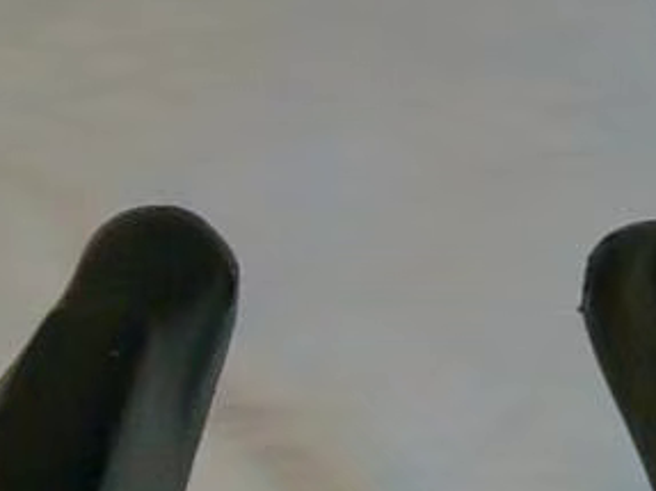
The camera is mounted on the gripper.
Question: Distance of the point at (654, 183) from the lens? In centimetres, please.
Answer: 42.2

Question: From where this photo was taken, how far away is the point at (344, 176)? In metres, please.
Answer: 0.435

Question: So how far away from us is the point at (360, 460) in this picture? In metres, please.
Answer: 0.306

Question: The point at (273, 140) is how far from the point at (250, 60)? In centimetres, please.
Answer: 8.9

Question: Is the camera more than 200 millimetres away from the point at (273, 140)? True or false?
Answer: true

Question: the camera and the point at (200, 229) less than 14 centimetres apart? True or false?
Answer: true

